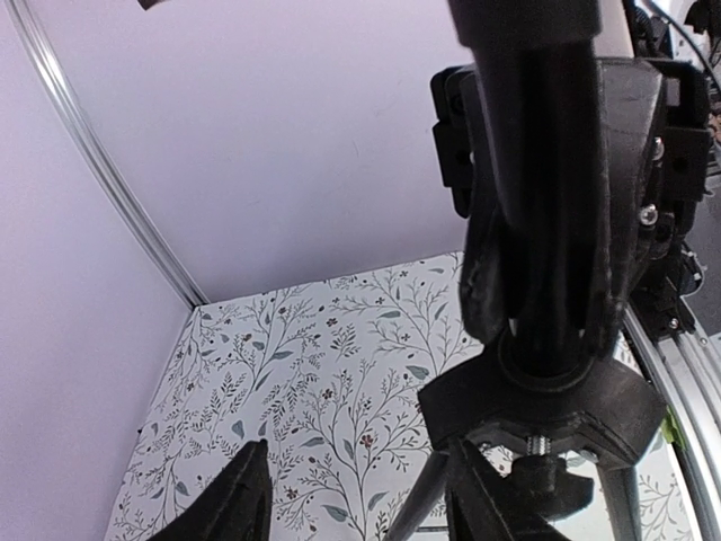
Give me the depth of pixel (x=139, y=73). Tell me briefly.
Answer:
Pixel (x=139, y=73) has a depth from the camera of 48.2 cm.
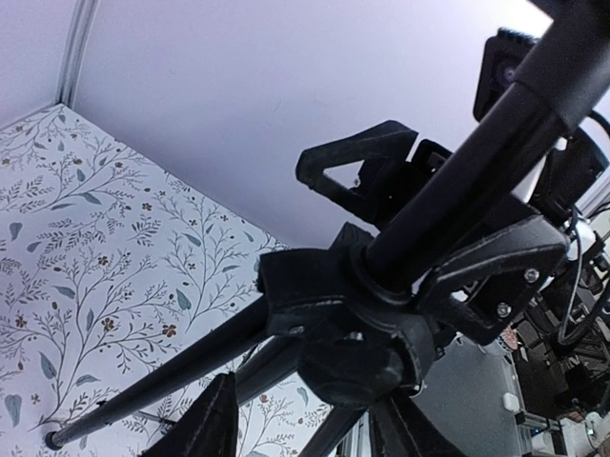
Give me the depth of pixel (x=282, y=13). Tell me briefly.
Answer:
Pixel (x=282, y=13) has a depth from the camera of 42.0 cm.
